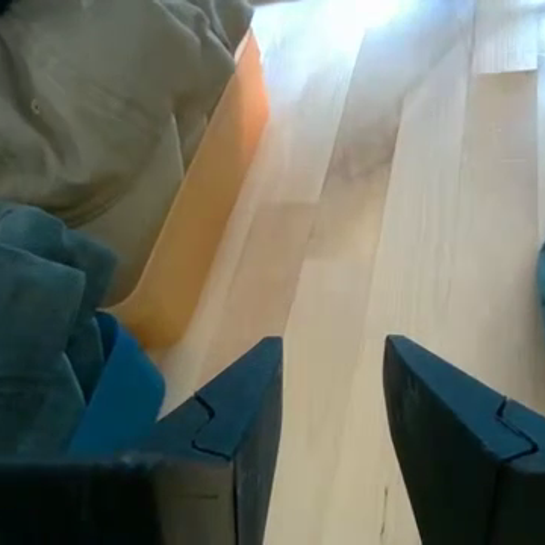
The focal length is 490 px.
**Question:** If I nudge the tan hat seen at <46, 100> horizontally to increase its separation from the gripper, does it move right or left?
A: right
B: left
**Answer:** B

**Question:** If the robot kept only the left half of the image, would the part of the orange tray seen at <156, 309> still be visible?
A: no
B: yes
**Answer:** B

